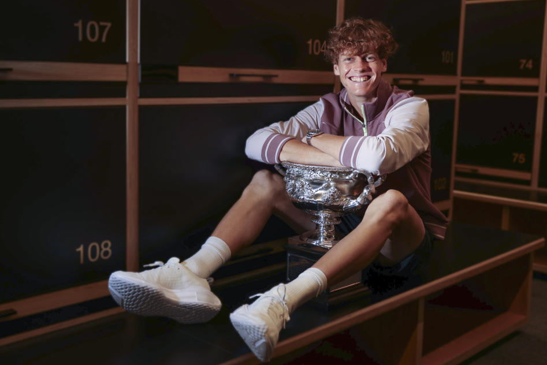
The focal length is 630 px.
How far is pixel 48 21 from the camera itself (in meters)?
1.52

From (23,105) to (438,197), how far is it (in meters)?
2.00

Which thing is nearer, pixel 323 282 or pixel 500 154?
pixel 323 282

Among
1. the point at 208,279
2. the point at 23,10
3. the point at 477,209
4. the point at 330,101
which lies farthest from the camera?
the point at 477,209

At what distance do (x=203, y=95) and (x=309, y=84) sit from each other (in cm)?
51

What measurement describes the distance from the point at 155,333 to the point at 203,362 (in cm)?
22

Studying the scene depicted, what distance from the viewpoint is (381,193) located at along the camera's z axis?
2010mm

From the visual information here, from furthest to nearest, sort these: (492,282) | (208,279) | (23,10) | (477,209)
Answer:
(477,209) > (492,282) > (208,279) > (23,10)

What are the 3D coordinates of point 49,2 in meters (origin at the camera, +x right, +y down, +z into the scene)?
(-0.54, -0.43, 1.51)

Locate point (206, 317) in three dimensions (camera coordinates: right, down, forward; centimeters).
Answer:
(-18, 35, 165)

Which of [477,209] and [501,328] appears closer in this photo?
[501,328]

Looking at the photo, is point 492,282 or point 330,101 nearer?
point 330,101

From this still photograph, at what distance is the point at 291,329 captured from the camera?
1625 millimetres

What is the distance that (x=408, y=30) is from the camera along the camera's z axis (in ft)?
8.56

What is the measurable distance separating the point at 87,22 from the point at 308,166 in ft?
2.35

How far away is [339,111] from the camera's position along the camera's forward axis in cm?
214

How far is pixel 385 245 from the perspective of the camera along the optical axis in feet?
6.34

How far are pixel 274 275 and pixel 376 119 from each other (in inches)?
24.5

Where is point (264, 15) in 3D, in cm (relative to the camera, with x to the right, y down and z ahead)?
(-3, -54, 206)

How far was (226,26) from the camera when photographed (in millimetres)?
1945

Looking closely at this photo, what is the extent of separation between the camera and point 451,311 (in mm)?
2507

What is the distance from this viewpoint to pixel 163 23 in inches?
69.7

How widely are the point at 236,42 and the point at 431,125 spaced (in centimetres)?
117
